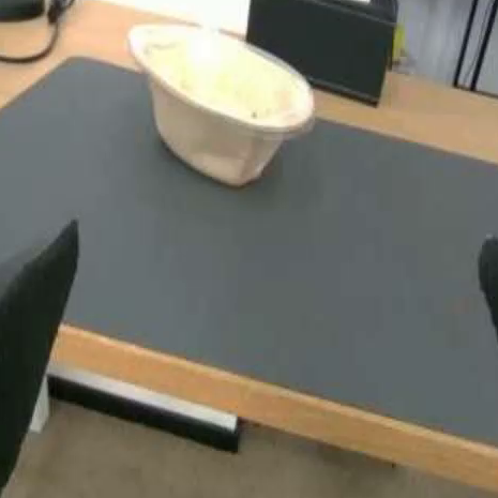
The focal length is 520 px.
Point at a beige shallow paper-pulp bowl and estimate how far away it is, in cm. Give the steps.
Pixel: (211, 126)
Endpoints: (138, 64), (286, 138)
Apparent span = √((286 − 138)² + (138 − 64)²) = 165 px
True span ≈ 14.3 cm
Distance = focal length × true span / apparent span = 520 × 14.3 / 165 = 45.1 cm
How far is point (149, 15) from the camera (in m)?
0.897
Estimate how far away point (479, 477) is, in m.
0.322
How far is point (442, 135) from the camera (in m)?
0.679
